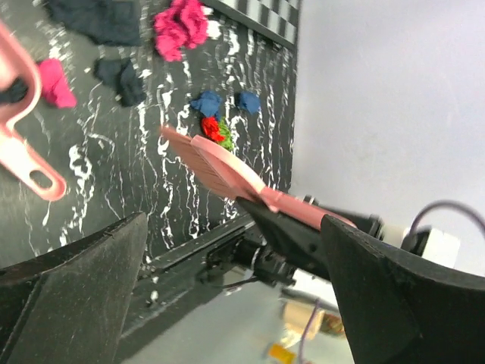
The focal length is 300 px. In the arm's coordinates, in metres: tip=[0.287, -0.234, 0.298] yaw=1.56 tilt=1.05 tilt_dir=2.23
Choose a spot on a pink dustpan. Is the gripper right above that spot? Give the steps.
Pink dustpan: at (20, 159)
Where the gripper would land: (31, 157)
Offset right in the image ~ -0.009 m
Offset up in the image ~ 0.000 m
Image right, in the arm's axes = (cos(yaw), sin(yaw)) = (cos(1.56), sin(1.56)) = (0.011, 1.000)
Image up, in the arm's axes = (-sin(yaw), cos(yaw)) = (-1.000, 0.011)
Move = offset right * image right + offset up * image up = -0.009 * (0.011, 1.000) + 0.000 * (-1.000, 0.011) = (0.000, -0.009) m
Goal = tip + move = (0.287, -0.234) + (0.000, -0.009) = (0.287, -0.243) m
Length of the move = sqrt(0.000**2 + (-0.009)**2) = 0.009 m
Lined up (within 0.02 m)? 0.009 < 0.02, so yes
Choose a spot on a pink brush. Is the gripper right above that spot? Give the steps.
Pink brush: at (220, 170)
Where the gripper would land: (31, 157)
Offset right in the image ~ 0.086 m
Offset up in the image ~ -0.004 m
Image right, in the arm's axes = (cos(yaw), sin(yaw)) = (cos(1.56), sin(1.56)) = (0.011, 1.000)
Image up, in the arm's axes = (-sin(yaw), cos(yaw)) = (-1.000, 0.011)
Move = offset right * image right + offset up * image up = 0.086 * (0.011, 1.000) + (-0.004) * (-1.000, 0.011) = (0.005, 0.086) m
Goal = tip + move = (0.287, -0.234) + (0.005, 0.086) = (0.292, -0.148) m
Length of the move = sqrt(0.005**2 + 0.086**2) = 0.086 m
Lined up (within 0.02 m)? 0.086 >= 0.02, so no
